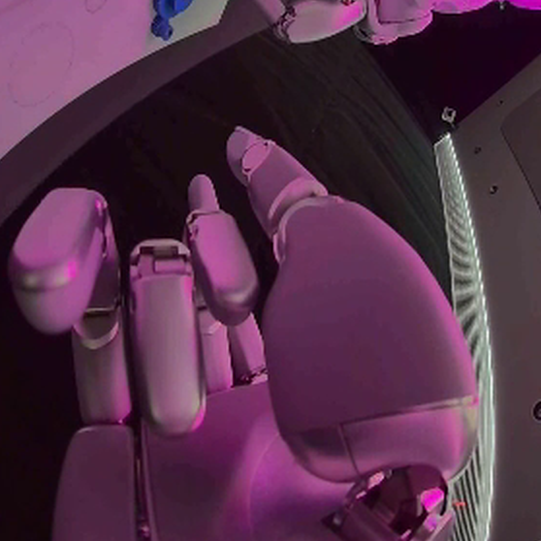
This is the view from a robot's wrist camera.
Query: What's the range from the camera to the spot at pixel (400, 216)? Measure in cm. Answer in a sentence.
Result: From the lens, the spot at pixel (400, 216) is about 158cm away.
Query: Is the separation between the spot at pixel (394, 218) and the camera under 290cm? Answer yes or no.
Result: yes
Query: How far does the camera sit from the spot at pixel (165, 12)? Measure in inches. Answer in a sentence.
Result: Along the camera's viewing axis, the spot at pixel (165, 12) is 8in out.
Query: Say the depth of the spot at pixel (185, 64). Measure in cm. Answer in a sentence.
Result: The spot at pixel (185, 64) appears at a camera distance of 39cm.
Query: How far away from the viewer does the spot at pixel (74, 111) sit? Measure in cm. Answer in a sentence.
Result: The estimated depth of the spot at pixel (74, 111) from the camera is 22cm.
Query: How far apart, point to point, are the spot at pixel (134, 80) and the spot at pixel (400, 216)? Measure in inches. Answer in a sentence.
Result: Taking depth into account, the spot at pixel (134, 80) and the spot at pixel (400, 216) are 66in apart.
